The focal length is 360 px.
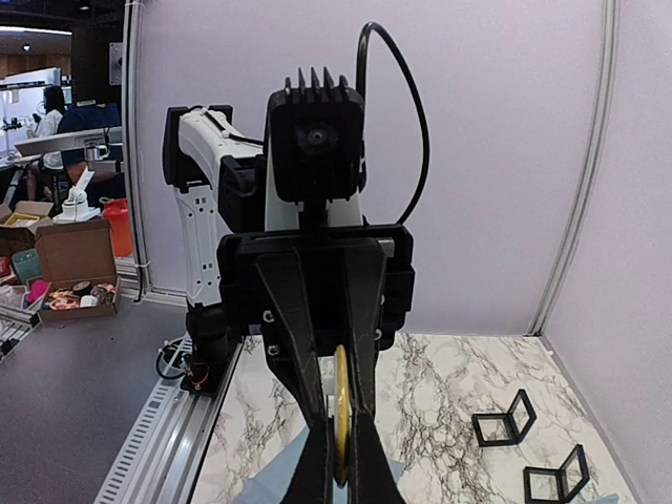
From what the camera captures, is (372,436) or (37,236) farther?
(37,236)

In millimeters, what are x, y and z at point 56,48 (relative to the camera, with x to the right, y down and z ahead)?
(-3662, -2718, 3400)

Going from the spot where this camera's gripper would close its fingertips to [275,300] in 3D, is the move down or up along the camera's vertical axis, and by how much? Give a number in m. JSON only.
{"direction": "up", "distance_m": 0.031}

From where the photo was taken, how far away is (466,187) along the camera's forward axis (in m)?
0.72

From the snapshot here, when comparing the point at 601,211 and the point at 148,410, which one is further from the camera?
the point at 601,211

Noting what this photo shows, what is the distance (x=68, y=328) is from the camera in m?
0.66

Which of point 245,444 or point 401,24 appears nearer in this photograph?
point 245,444

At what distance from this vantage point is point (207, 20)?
1.969ft

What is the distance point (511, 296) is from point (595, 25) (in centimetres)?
70.1

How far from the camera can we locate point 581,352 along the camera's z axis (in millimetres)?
656

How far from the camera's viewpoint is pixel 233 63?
637mm

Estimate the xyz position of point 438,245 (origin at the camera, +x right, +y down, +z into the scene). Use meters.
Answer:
(0.247, -0.011, 0.779)

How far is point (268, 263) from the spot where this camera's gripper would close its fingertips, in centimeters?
8.4

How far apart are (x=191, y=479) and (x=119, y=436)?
145mm

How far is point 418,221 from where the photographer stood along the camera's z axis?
758 mm

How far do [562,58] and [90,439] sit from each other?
1.15 meters

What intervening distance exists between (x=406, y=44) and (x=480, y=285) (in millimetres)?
566

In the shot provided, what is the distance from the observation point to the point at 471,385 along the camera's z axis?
2.088ft

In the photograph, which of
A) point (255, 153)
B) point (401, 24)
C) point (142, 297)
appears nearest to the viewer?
point (255, 153)

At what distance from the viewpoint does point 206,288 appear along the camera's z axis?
0.55 meters

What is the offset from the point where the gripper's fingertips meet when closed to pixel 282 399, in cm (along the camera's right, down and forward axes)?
(-7.7, 20.4, 48.8)

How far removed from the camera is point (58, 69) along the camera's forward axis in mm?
2911

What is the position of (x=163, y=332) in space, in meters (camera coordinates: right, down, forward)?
(-0.349, 0.175, 0.706)

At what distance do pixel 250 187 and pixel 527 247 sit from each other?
732 mm

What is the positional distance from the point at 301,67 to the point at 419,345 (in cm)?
62.3

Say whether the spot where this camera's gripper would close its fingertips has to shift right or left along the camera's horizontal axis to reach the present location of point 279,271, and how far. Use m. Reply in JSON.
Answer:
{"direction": "left", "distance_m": 0.022}

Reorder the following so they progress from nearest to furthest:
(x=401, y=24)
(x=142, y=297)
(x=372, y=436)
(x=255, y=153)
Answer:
(x=372, y=436) → (x=255, y=153) → (x=401, y=24) → (x=142, y=297)
